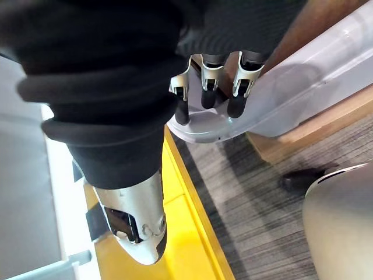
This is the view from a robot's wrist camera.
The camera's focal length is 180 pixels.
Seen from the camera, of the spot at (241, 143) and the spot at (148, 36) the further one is the spot at (241, 143).
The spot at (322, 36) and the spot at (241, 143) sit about 52.8 centimeters from each other.
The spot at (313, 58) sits 13.7 centimeters from the camera.
